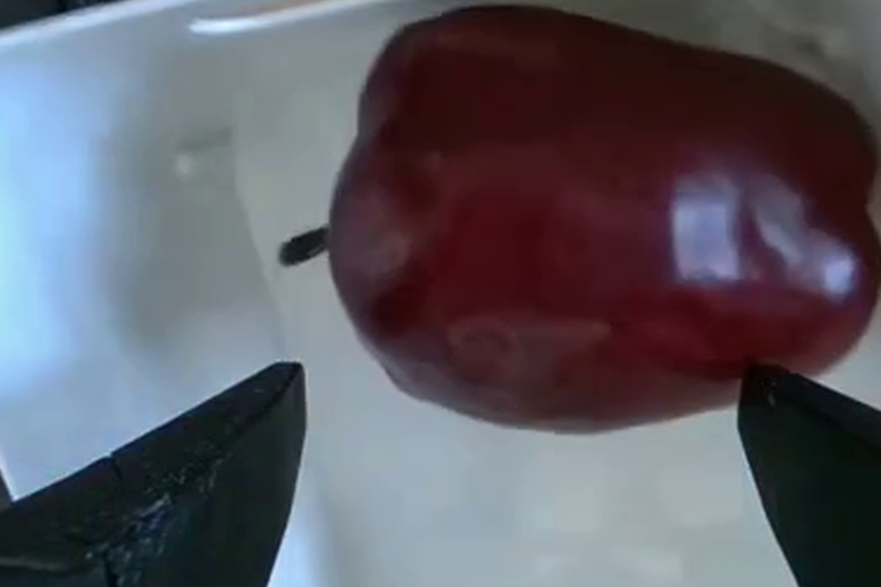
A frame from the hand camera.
width of the small red fruit at [604, 214] ... 7 centimeters.
depth of the small red fruit at [604, 214] ... 9 centimeters.
